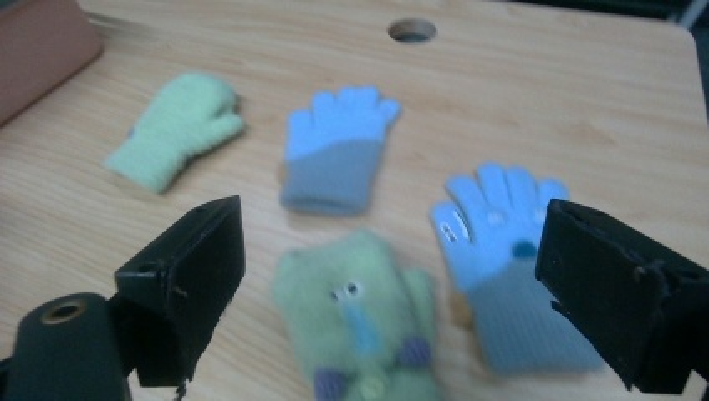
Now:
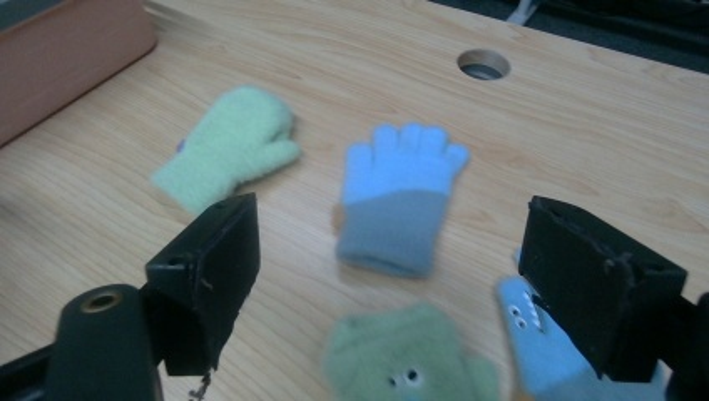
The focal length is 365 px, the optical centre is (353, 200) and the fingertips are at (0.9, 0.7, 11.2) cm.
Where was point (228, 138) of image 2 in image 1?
[174, 119]
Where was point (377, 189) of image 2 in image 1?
[316, 145]
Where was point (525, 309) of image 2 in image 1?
[455, 225]
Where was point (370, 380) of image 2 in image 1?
[313, 296]
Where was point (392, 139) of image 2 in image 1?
[329, 103]
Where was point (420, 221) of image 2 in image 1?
[357, 167]
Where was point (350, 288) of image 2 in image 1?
[297, 232]
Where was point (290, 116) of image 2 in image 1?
[233, 94]
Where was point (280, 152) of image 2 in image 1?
[225, 125]
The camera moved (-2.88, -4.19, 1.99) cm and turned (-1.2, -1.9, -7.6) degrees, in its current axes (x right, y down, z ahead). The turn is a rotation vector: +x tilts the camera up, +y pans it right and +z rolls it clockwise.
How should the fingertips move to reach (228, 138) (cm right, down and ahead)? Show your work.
Match in image 1: (174, 119)
Lens distortion: small
With the camera's turn undone = (174, 119) rotated by (1.2, 1.9, 7.6) degrees = (200, 90)
Parallax in y = 90 - 138 = -48 px
Pixels from centre = 90 - 200 = -110 px
Depth = (focal length * move down - pixels from centre * move ahead) / parallax = (365 * (-4.19) - (-110) * 1.99) / (-48) = (-1529.35 - (-218.9)) / (-48) = -1310.45 / (-48) = 27.3 cm
Right of the camera = (x - centre x) * depth / focal length = (228 - 353) * 27.3 / 365 = -9.3 cm
Down from the camera = (y - centre y) * depth / focal length = (138 - 200) * 27.3 / 365 = -4.6 cm
Offset = (right, down, depth) - fingertips = (-9.3, -4.6, 27.3) - (0.9, 0.7, 11.2) = (-10.2, -5.3, 16.1) cm
Between the fingers? no
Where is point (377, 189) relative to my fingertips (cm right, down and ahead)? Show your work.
Match in image 1: (316, 145)
Lens distortion: small
With the camera's turn undone = (316, 145) rotated by (1.2, 1.9, 7.6) degrees = (336, 134)
Parallax in y = 134 - 189 = -55 px
Pixels from centre = 134 - 200 = -66 px
Depth = (focal length * move down - pixels from centre * move ahead) / parallax = (365 * (-4.19) - (-66) * 1.99) / (-55) = (-1529.35 - (-131.34)) / (-55) = -1398.01 / (-55) = 25.4 cm
Right of the camera = (x - centre x) * depth / focal length = (377 - 353) * 25.4 / 365 = 1.7 cm
Down from the camera = (y - centre y) * depth / focal length = (189 - 200) * 25.4 / 365 = -0.8 cm
Offset = (right, down, depth) - fingertips = (1.7, -0.8, 25.4) - (0.9, 0.7, 11.2) = (0.8, -1.5, 14.2) cm
Between the fingers? no
